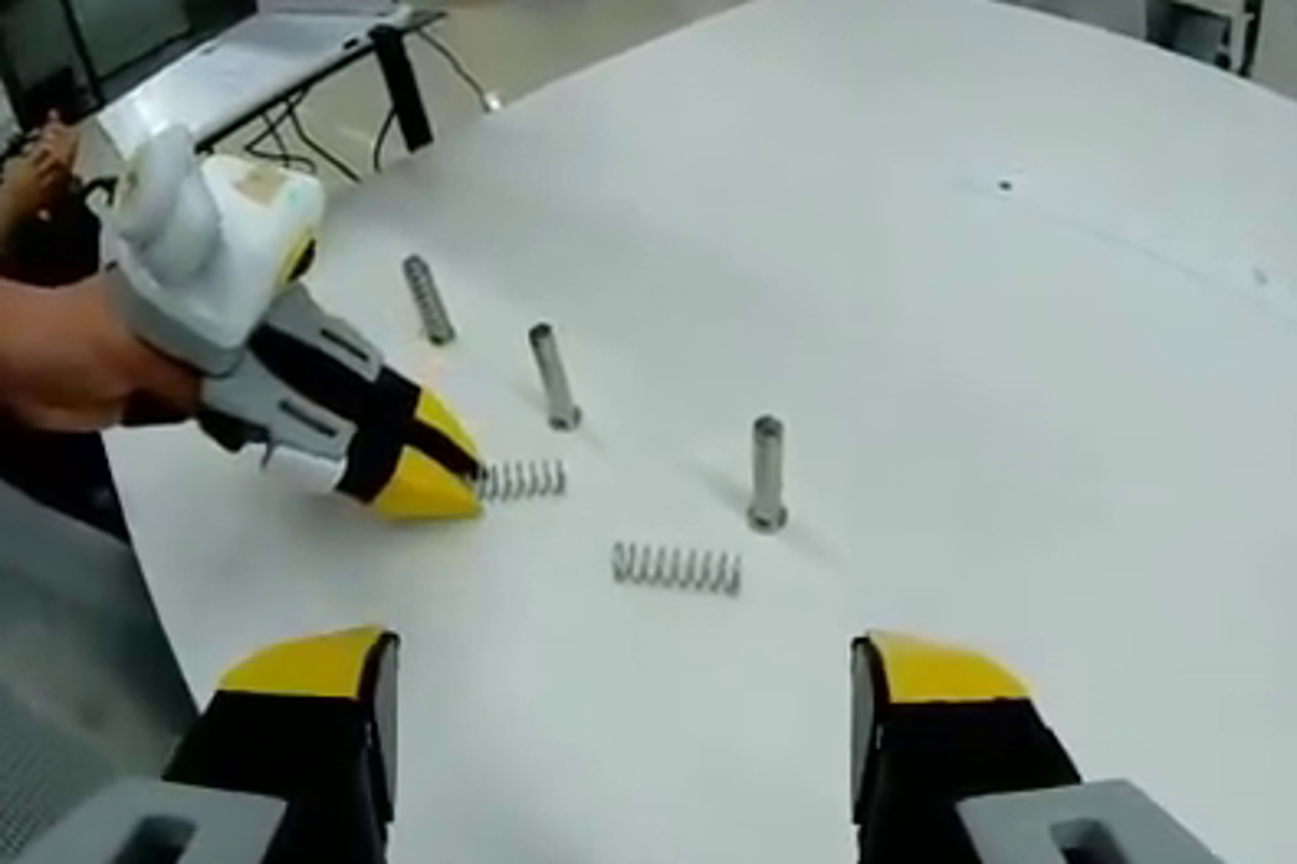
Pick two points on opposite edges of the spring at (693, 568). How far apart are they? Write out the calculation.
Actual span ≈ 5.3 cm
Endpoints: (611, 560), (741, 574)
Apparent span = √((741 − 611)² + (574 − 560)²) = 131 px
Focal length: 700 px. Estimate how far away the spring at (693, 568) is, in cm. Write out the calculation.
Distance = focal length × actual span ÷ apparent span = 700 × 5.3 ÷ 131 = 28.3 cm
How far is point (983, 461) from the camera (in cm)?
28.1
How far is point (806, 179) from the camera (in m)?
0.493
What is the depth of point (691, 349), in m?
0.369
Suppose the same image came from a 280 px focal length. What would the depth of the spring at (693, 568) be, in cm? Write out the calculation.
Distance = focal length × actual span ÷ apparent span = 280 × 5.3 ÷ 131 = 11.3 cm
